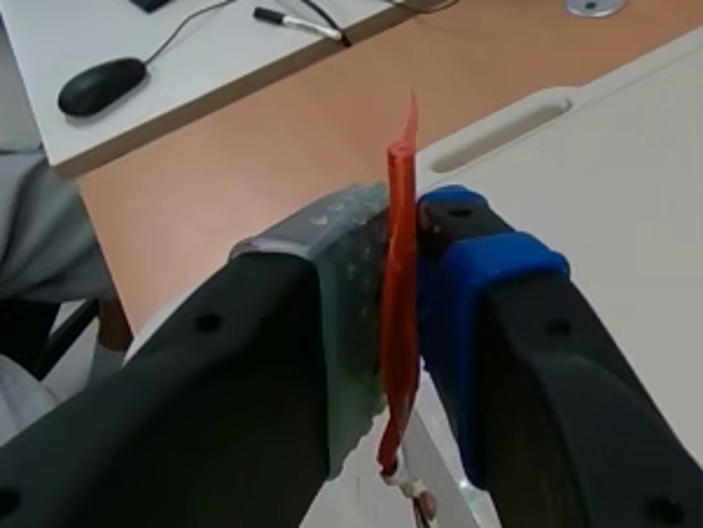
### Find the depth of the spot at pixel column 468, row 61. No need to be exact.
Approx. 99 centimetres

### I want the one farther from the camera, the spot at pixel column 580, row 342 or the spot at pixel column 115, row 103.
The spot at pixel column 115, row 103

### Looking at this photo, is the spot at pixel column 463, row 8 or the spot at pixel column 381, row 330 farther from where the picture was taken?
The spot at pixel column 463, row 8

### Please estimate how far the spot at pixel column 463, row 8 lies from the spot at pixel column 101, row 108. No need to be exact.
Approx. 43 centimetres

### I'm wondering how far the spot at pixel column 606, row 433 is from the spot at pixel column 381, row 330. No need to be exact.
Approx. 5 centimetres

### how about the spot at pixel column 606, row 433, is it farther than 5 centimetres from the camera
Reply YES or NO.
YES

